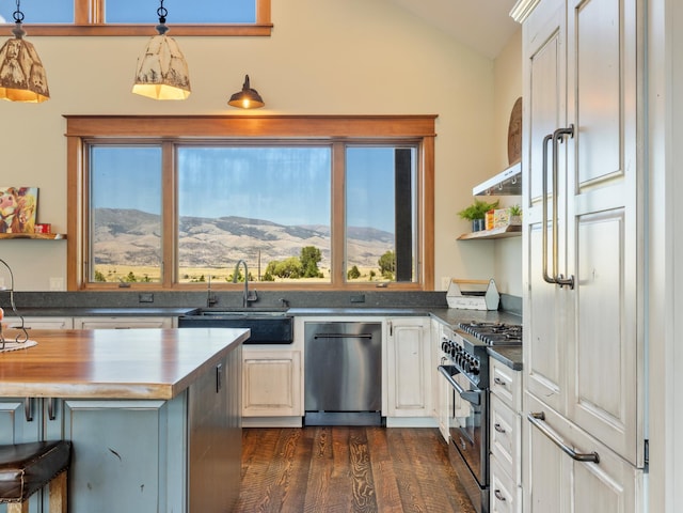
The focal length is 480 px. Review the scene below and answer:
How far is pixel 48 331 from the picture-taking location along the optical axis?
2621mm

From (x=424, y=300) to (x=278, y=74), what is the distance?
233 cm

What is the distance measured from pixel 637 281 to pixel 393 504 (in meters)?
1.98

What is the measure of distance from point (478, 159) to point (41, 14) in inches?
160

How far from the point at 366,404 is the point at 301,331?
0.75 metres

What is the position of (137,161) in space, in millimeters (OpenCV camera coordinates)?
(-1847, -853, 4320)

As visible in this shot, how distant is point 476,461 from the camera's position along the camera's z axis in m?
2.32

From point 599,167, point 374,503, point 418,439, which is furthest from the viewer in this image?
point 418,439

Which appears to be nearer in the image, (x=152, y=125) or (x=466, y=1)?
(x=466, y=1)

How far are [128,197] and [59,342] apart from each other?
2309 mm

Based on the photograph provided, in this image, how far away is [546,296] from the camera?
1527 mm

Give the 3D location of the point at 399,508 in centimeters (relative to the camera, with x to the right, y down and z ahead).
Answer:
(30, 131, 249)

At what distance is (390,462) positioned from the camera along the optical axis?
307cm

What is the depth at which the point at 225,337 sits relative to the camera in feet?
7.82

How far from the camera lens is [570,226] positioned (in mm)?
1360

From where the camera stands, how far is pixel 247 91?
12.6ft

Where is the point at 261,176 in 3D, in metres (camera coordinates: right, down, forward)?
(-0.72, -0.72, 4.32)

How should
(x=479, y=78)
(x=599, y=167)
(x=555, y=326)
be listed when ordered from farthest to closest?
(x=479, y=78) > (x=555, y=326) > (x=599, y=167)

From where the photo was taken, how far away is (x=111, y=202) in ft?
14.2

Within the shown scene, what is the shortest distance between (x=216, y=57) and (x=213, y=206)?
130 centimetres

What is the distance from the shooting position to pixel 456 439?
2.75 metres

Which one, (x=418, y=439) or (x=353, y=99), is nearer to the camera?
(x=418, y=439)
